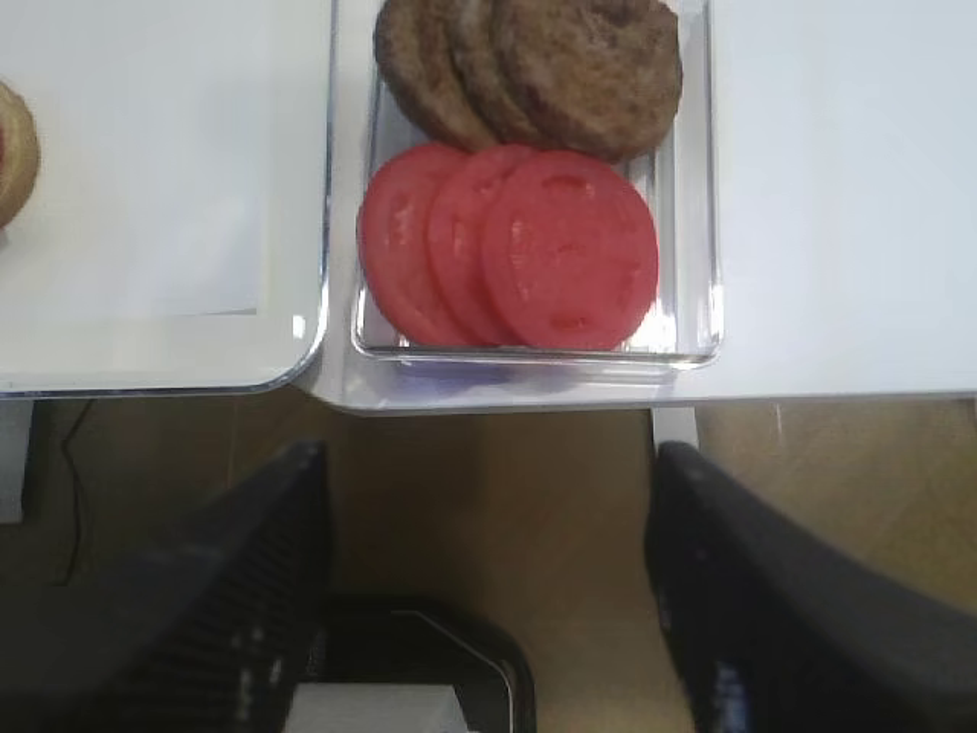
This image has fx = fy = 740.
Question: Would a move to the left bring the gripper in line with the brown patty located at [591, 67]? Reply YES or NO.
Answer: NO

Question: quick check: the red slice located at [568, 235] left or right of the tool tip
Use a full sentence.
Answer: Relative to the gripper, the red slice located at [568, 235] is on the right.

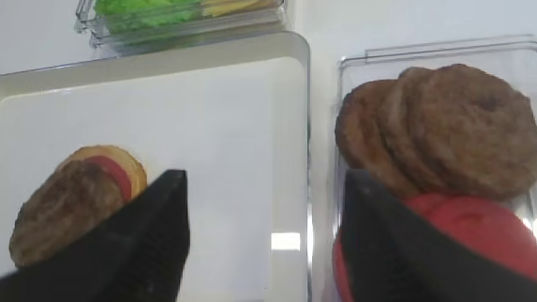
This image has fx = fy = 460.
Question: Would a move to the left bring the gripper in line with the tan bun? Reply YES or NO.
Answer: YES

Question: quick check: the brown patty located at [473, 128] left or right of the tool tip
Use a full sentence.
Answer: Relative to the gripper, the brown patty located at [473, 128] is on the right.

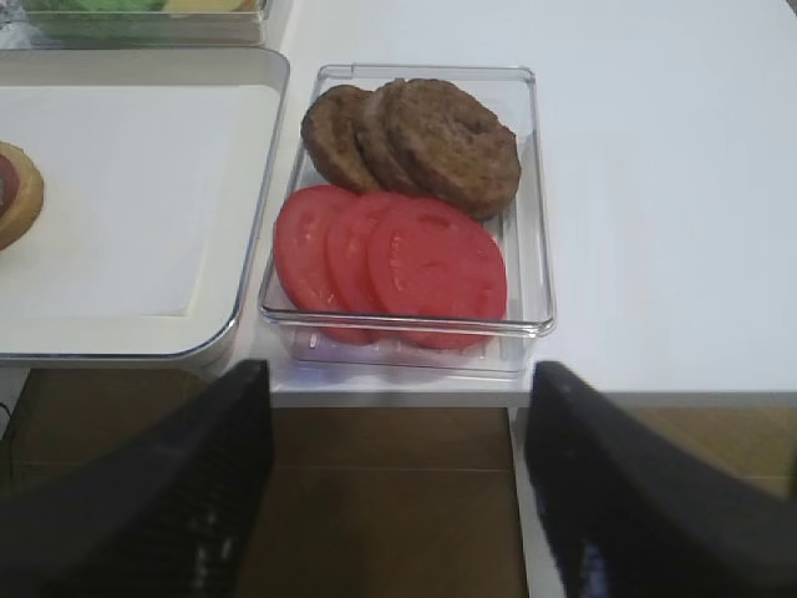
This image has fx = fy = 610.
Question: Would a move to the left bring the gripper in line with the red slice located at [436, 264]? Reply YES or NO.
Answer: NO

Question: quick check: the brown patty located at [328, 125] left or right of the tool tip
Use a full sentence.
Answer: Relative to the gripper, the brown patty located at [328, 125] is on the left.

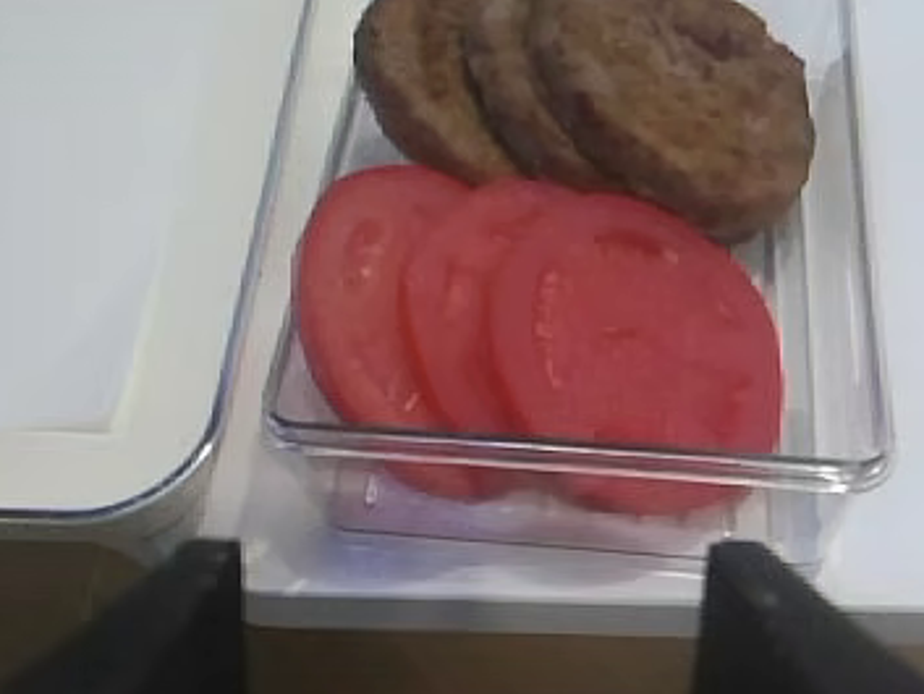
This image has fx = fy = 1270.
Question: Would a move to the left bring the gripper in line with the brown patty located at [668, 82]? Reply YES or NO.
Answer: NO

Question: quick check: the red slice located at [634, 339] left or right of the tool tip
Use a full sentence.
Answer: Relative to the gripper, the red slice located at [634, 339] is on the right.

